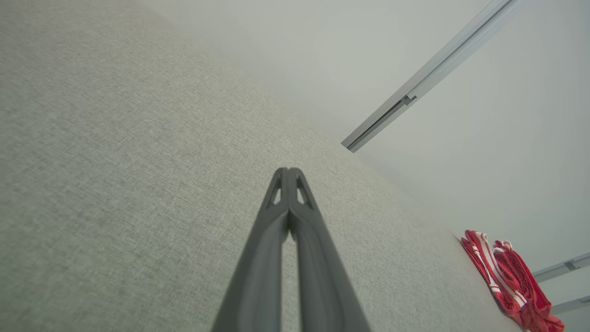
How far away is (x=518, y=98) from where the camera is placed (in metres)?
0.620

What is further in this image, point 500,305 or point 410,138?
point 410,138

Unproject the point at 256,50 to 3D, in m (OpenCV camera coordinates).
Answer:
(-0.113, -0.323, 0.670)

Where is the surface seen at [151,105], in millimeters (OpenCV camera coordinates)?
(-139, -51, 217)

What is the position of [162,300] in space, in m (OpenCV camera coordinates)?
(-0.077, 0.084, 0.129)

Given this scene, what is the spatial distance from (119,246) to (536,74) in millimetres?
930

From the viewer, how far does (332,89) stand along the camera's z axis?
0.696 metres

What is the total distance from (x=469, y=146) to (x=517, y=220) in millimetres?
414

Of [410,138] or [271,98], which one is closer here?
[271,98]

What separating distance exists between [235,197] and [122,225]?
0.085 meters

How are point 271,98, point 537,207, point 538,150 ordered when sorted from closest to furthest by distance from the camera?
point 271,98
point 538,150
point 537,207

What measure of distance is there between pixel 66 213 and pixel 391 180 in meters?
0.875

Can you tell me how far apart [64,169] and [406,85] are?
739mm

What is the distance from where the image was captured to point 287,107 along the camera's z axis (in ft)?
1.412

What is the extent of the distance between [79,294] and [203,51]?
0.365 m

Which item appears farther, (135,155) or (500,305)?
(500,305)

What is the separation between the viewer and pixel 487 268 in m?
0.469

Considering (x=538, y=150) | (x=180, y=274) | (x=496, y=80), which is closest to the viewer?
(x=180, y=274)

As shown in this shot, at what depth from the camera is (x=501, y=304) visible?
40.9 cm

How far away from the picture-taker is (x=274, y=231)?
2.83 inches

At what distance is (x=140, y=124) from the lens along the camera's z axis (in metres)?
0.196

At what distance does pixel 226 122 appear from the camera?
0.268 m

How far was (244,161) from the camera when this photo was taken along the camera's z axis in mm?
241
